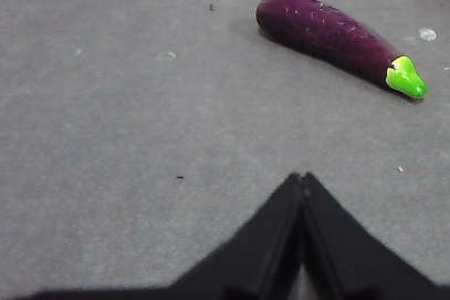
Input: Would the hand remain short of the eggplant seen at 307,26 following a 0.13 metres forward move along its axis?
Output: yes
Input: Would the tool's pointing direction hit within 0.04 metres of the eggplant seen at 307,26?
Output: yes
